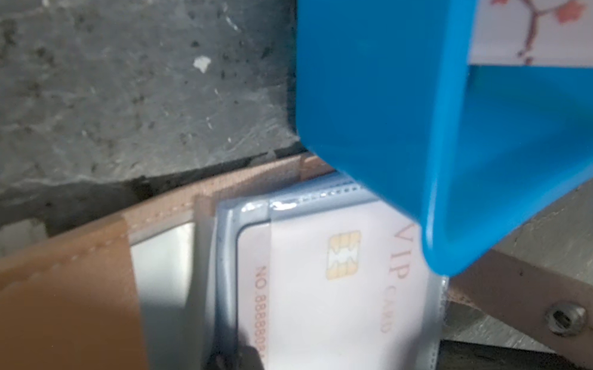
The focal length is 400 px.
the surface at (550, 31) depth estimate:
0.07 meters
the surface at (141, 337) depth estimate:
0.08 meters
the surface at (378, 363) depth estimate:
0.12 meters
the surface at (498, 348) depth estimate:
0.14 meters
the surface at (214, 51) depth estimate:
0.07 meters
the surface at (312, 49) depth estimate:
0.08 meters
